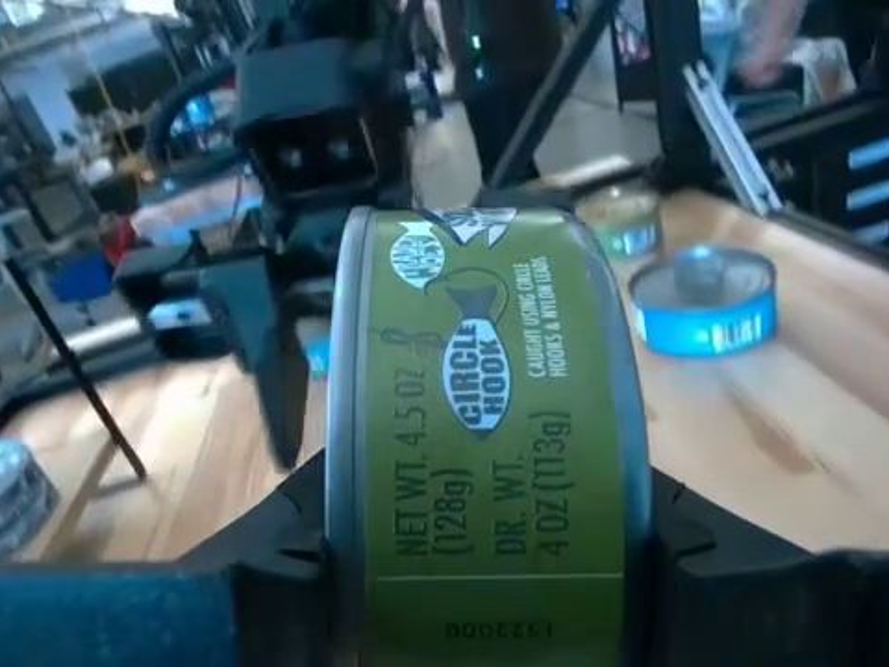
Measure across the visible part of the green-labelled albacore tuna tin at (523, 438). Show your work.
True size ≈ 3.6 cm
Opposite edges: (328, 438), (643, 438)
Apparent size = 643 − 328 = 315 px
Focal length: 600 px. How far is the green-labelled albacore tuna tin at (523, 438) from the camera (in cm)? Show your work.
Distance = focal length × true size ÷ apparent size = 600 × 3.6 ÷ 315 = 6.9 cm
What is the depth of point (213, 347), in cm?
26.9
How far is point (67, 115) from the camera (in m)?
3.509
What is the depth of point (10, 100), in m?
3.421
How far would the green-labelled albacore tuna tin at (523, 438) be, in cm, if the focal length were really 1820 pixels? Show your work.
Distance = focal length × true size ÷ apparent size = 1820 × 3.6 ÷ 315 = 20.8 cm
